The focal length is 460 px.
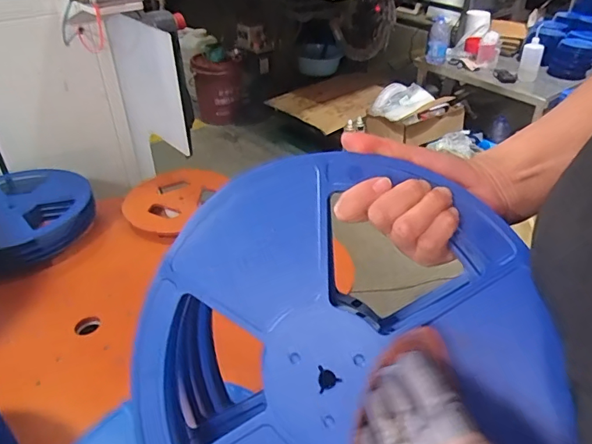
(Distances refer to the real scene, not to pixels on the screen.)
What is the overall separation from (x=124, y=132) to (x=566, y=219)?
1.26 m

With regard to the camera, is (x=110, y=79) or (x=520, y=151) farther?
(x=110, y=79)

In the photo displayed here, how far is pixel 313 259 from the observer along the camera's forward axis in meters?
0.34

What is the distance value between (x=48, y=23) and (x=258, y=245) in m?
0.98

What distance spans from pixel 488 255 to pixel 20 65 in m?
1.15

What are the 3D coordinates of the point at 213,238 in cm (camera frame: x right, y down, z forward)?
(-6.5, 1.2, 37.9)

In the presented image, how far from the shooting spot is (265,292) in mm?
354

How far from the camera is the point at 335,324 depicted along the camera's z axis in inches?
13.06

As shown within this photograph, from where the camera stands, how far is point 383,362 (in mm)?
307

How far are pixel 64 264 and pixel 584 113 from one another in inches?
39.25

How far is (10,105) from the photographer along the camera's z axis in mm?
1132

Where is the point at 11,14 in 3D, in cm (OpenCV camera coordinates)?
(-61.5, -45.5, 101.4)

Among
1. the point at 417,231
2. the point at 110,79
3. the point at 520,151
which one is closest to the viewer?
the point at 417,231

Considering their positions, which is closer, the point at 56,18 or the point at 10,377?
the point at 10,377

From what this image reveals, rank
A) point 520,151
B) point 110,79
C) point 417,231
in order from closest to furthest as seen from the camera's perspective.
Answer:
point 417,231, point 520,151, point 110,79

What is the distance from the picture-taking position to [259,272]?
1.176ft

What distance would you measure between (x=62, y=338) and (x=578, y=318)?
0.86 meters

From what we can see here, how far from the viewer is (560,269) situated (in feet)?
0.76

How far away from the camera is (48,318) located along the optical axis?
893mm

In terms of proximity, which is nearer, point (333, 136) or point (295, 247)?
point (295, 247)

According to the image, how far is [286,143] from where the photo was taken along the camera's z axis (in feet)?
7.70

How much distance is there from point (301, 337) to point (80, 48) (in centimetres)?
104.0

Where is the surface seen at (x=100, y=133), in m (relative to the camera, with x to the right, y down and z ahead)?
(-0.524, -0.243, 1.268)
